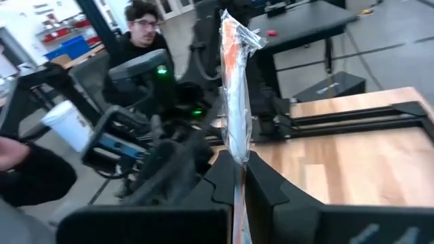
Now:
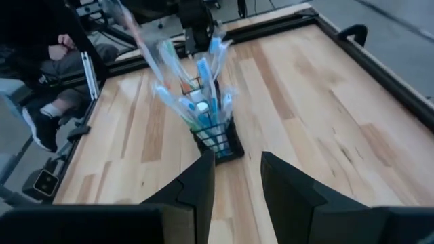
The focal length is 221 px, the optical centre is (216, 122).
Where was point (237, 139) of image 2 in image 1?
out of view
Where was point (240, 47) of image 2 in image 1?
[311, 144]
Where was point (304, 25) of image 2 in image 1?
[403, 127]
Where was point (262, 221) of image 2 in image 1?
out of view
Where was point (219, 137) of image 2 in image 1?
out of view
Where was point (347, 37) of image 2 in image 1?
out of view
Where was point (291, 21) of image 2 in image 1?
[385, 118]
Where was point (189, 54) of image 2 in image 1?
[253, 143]
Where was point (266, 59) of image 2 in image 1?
[341, 171]
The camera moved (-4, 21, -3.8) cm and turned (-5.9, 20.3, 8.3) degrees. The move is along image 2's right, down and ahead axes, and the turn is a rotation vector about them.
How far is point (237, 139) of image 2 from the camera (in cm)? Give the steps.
Match in image 1: out of view, so can't triangulate
Depth ≈ 40.3 cm
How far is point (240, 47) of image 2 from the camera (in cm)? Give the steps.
Match in image 1: (311, 144)
Lens distortion: small
With the camera's turn undone = (311, 144) rotated by (5.9, -20.3, -8.3) degrees = (228, 113)
Parallax in y = 113 − 47 = 66 px
Pixels from centre = 113 − 122 = -9 px
Depth = (focal length × move down − pixels from centre × move ahead) ÷ parallax = (221 × 21 − (-9) × (-3.8)) ÷ 66 = (4641 − 34.2) ÷ 66 = 4606.8 ÷ 66 = 69.8 cm
